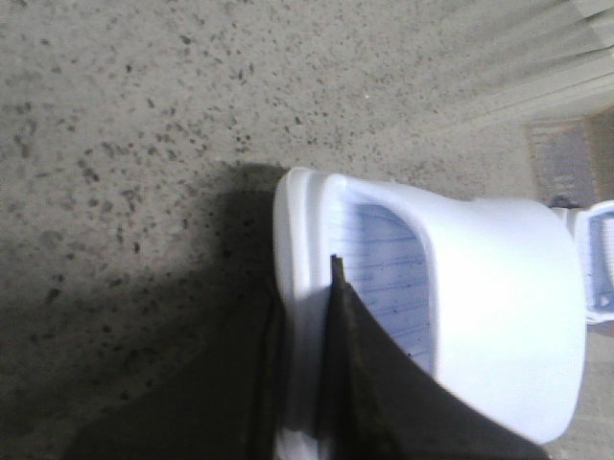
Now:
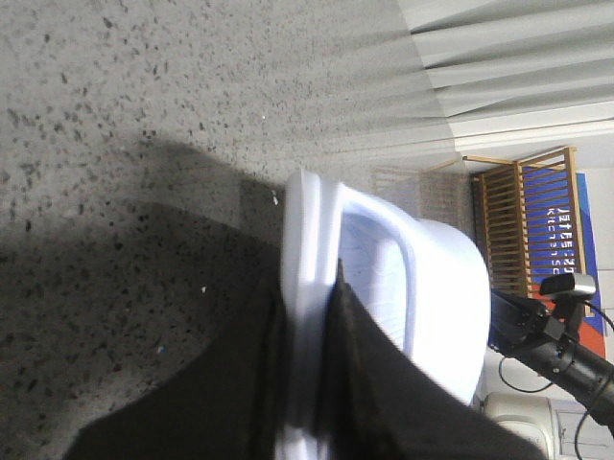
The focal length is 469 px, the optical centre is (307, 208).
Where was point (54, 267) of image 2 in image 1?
[167, 283]
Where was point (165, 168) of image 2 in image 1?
[264, 170]
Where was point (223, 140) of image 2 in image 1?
[323, 130]
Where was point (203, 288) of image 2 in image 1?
hidden
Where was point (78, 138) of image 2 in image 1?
[172, 157]
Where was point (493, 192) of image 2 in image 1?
out of view
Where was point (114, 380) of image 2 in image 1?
hidden
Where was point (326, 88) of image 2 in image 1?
[440, 49]
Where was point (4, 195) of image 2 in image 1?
[108, 222]
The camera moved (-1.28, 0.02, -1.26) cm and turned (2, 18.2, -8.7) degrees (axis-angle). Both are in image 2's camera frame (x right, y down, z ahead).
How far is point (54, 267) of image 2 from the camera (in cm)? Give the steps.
Same point in image 1: (167, 283)
Lens distortion: small
Without the rotation = (167, 283) rotated by (-2, -18.2, 8.7) degrees = (-34, 276)
Shift in x = -34 − 54 = -88 px
Pixels from centre = -34 − 307 = -341 px
Depth = (focal length × move right − pixels from centre × move ahead) ÷ shift = (469 × (-1.28) − (-341) × (-1.26)) ÷ (-88) = (-600.32 − 429.66) ÷ (-88) = -1029.98 ÷ (-88) = 11.7 cm
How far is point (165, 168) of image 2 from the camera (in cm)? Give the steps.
Same point in image 1: (264, 170)
Lens distortion: small
Without the rotation = (264, 170) rotated by (-2, -18.2, 8.7) degrees = (110, 166)
Shift in x = 110 − 165 = -55 px
Pixels from centre = 110 − 307 = -197 px
Depth = (focal length × move right − pixels from centre × move ahead) ÷ shift = (469 × (-1.28) − (-197) × (-1.26)) ÷ (-55) = (-600.32 − 248.22) ÷ (-55) = -848.54 ÷ (-55) = 15.4 cm
